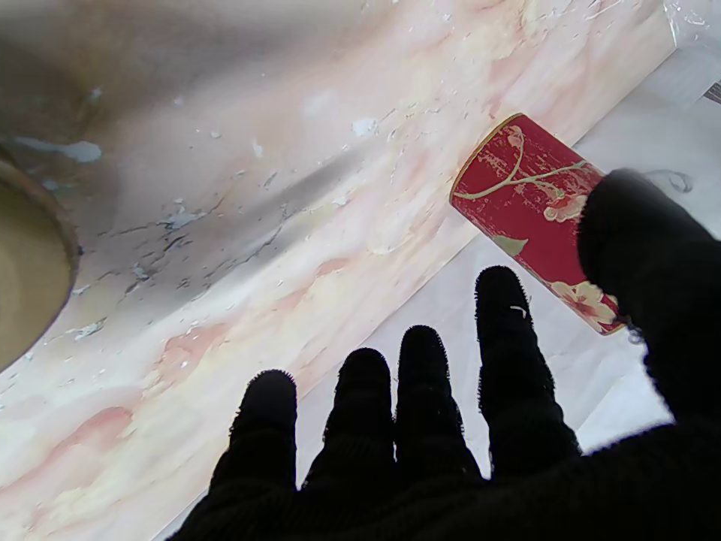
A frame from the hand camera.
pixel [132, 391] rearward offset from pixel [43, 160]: 10 centimetres.
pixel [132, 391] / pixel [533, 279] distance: 47 centimetres.
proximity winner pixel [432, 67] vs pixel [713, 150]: Pixel [432, 67].
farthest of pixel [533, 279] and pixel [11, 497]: Pixel [533, 279].
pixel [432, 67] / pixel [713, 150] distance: 69 centimetres.
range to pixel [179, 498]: 36 centimetres.
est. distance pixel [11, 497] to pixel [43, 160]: 17 centimetres.
